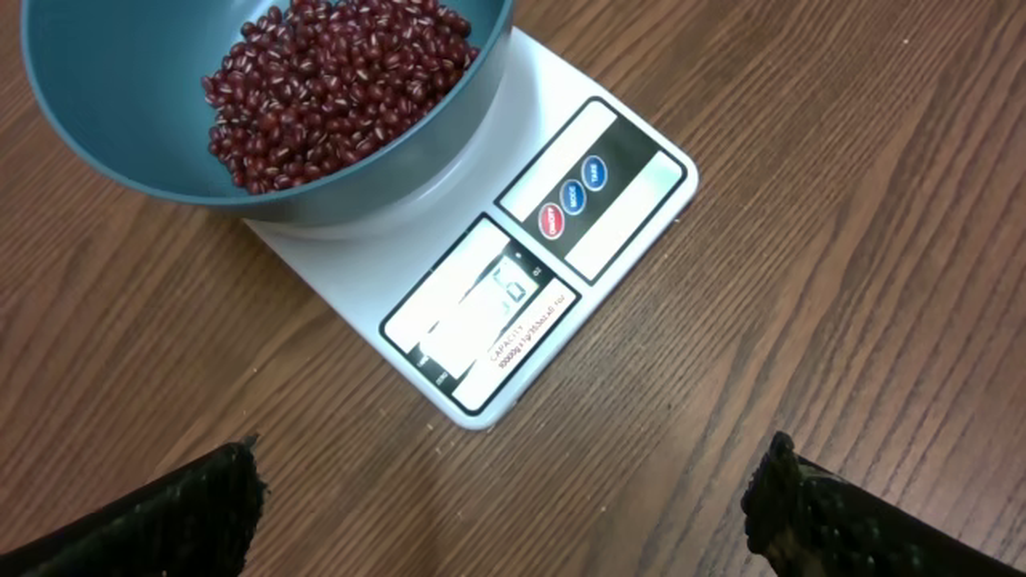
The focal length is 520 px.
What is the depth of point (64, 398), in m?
0.25
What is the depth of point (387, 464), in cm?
22.5
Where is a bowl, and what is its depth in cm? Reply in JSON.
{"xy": [122, 55], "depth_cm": 19.8}
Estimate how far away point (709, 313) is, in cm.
22.7
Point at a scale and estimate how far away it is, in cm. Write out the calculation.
Position in the image: (465, 278)
Edge pixels: (361, 335), (597, 84)
Size in the image = sqrt((597 - 361)^2 + (335 - 84)^2) = 345 px
Physical size: about 15.2 cm
Depth = focal length * physical size / size in the image = 520 * 15.2 / 345 = 22.9 cm
